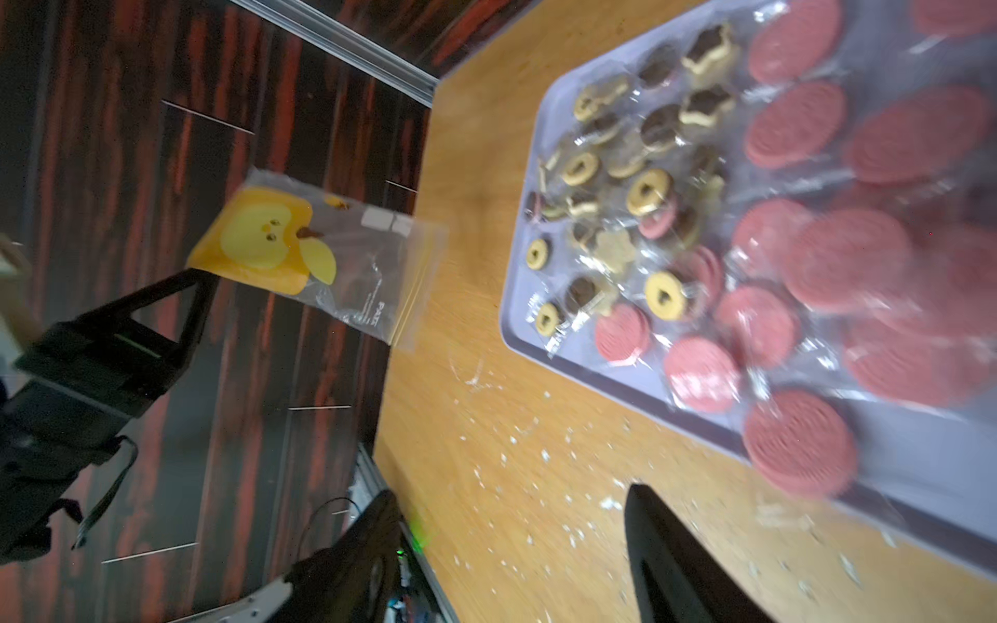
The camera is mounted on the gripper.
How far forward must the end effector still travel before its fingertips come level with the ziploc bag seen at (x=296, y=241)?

23.1 cm more.

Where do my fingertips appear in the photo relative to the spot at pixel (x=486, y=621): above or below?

In the photo, the fingertips are above the spot at pixel (x=486, y=621).

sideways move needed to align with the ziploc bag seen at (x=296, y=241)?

I'd say 18.3 cm to the left.

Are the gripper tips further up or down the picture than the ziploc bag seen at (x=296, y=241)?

In the picture, the gripper tips appear further down.

